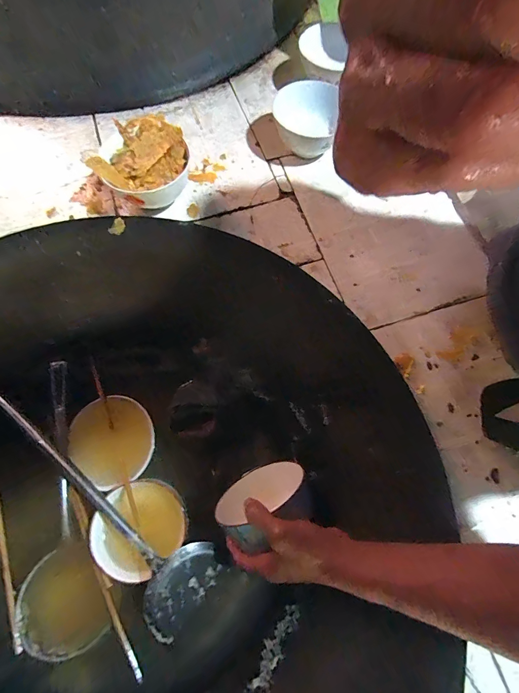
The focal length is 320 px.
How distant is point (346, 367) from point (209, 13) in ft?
2.156

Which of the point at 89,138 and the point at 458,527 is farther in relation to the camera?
the point at 89,138

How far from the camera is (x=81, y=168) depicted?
52.4 cm

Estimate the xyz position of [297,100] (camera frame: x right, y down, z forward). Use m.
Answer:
(0.059, -0.382, 0.504)

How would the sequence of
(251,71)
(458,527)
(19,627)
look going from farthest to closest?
(251,71) > (19,627) > (458,527)

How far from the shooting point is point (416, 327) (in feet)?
1.442

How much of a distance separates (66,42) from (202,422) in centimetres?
65.7

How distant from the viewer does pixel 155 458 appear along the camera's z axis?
49.3cm

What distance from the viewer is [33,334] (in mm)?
510

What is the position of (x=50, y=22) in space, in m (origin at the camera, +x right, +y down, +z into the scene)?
(-0.332, -0.515, 0.517)

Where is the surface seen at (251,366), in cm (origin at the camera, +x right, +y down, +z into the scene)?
(-1.3, 3.2, 52.4)

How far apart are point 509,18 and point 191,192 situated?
505 millimetres

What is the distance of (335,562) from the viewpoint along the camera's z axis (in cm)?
31.5

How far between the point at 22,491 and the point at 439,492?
59.8 cm

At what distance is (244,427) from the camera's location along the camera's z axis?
0.504m

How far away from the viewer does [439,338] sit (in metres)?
0.434

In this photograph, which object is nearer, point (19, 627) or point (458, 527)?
point (458, 527)

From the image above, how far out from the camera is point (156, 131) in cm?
46.0

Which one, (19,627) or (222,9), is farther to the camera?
(222,9)

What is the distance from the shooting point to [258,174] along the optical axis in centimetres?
52.4

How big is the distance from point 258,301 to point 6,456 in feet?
1.541

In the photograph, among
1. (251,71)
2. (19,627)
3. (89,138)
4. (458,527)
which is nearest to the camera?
(458,527)

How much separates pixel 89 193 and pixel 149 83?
234 millimetres
